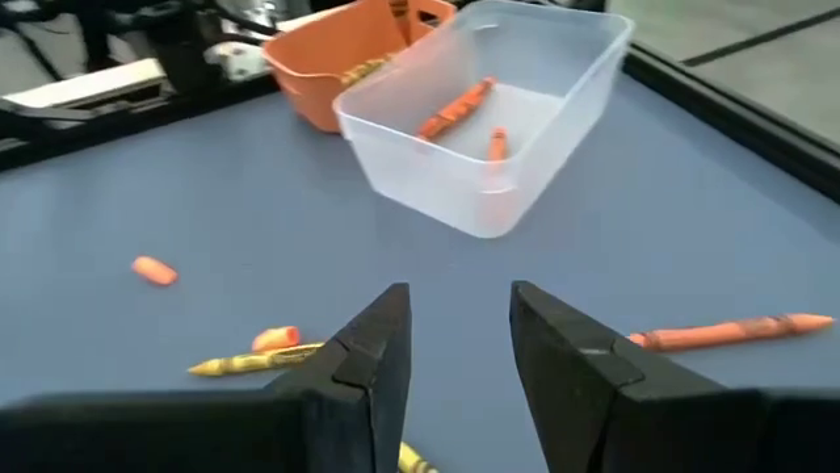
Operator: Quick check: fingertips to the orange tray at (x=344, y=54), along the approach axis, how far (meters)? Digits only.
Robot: 0.350
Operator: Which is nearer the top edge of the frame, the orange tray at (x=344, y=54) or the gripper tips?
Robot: the orange tray at (x=344, y=54)
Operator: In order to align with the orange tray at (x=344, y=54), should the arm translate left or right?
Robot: left
